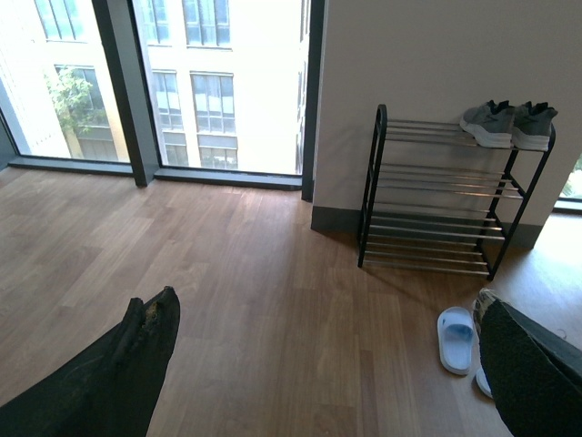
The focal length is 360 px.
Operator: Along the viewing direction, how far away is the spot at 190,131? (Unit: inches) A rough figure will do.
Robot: About 68 inches.
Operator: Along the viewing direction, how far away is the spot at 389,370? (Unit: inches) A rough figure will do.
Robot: About 34 inches.
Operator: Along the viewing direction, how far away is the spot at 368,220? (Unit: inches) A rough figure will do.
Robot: About 44 inches.
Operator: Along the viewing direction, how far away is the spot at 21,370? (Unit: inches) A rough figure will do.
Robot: About 34 inches.
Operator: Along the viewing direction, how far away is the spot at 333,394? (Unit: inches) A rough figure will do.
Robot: About 32 inches.
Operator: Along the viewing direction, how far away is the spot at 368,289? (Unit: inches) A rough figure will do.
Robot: About 43 inches.
